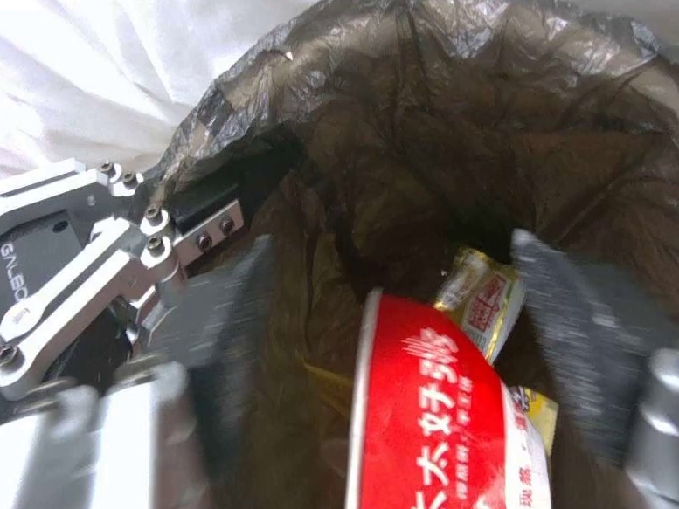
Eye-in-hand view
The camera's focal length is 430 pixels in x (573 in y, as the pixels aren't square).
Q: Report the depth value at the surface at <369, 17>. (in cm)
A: It's about 13.7 centimeters away.
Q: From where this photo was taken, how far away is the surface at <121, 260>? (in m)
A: It's roughly 0.136 meters from the lens.
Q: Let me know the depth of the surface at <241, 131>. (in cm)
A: Estimated at 14.4 centimeters.
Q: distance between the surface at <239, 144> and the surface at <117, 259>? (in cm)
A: 4.8 centimeters
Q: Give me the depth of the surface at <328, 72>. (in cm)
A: About 14.3 centimeters from the camera.
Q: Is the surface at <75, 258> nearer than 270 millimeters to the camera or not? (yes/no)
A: Yes.
